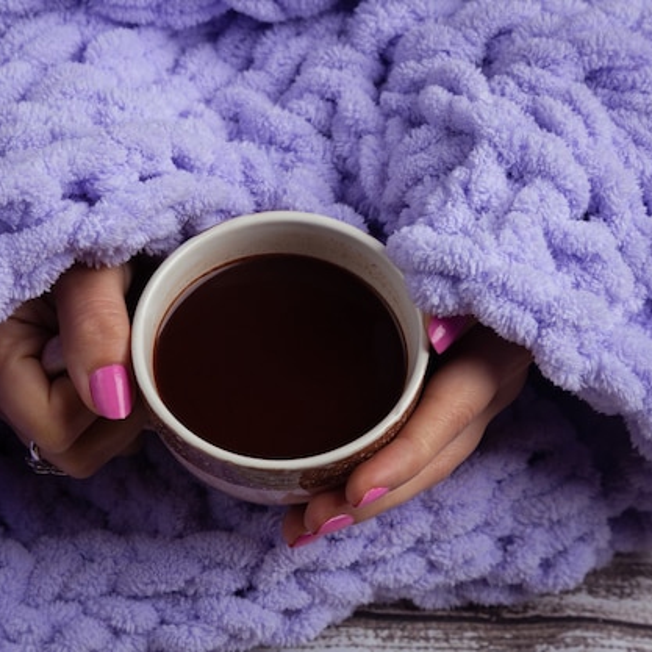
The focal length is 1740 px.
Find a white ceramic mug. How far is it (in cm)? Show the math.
Position in the image: (247, 246)
Endpoints: (257, 499), (291, 211)
Size in the image = sqrt((291 - 257)^2 + (499 - 211)^2) = 290 px
Physical size: about 8.8 cm
Distance from the camera = focal length * physical size / size in the image = 1740 * 8.8 / 290 = 52.8 cm
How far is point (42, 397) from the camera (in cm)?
55.0
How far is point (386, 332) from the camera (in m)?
0.54
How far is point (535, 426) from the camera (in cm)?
62.3
